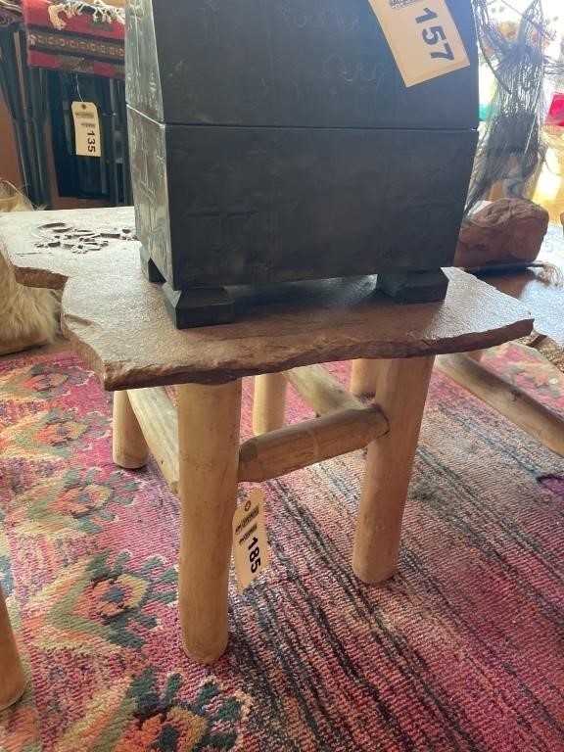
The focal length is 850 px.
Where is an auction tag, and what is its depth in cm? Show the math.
Pixel: (250, 540)
Endpoints: (241, 591), (254, 491)
Size in pixels = sqrt((254 - 241)^2 + (591 - 491)^2) = 101 px
Real size: about 12.6 cm
Depth = focal length * real size / size in pixels = 850 * 12.6 / 101 = 106.0 cm
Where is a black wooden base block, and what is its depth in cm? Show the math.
Pixel: (414, 286)
Endpoints: (376, 285), (447, 286)
Size in pixels = sqrt((447 - 376)^2 + (286 - 285)^2) = 71 px
Real size: about 8.5 cm
Depth = focal length * real size / size in pixels = 850 * 8.5 / 71 = 101.8 cm
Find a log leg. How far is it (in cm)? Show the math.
Pixel: (207, 511)
Endpoints: (203, 662), (211, 388)
Size in pixels = sqrt((211 - 203)^2 + (662 - 388)^2) = 274 px
Real size: about 31.8 cm
Depth = focal length * real size / size in pixels = 850 * 31.8 / 274 = 98.6 cm
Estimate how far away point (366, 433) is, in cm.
108.2
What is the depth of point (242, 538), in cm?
103.9
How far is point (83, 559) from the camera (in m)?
1.220
